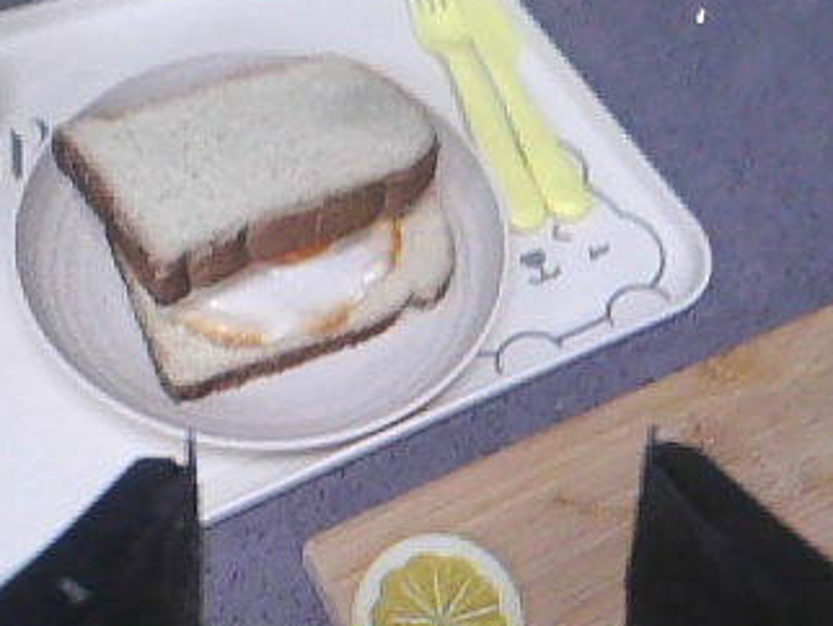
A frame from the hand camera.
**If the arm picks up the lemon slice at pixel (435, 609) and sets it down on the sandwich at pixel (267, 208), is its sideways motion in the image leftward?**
Yes

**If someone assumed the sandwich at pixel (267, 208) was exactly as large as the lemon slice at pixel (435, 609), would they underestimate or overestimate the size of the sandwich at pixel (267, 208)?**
Underestimate

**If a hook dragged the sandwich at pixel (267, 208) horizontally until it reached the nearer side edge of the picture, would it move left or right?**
Left

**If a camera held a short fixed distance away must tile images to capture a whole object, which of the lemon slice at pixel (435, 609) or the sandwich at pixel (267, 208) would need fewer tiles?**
The lemon slice

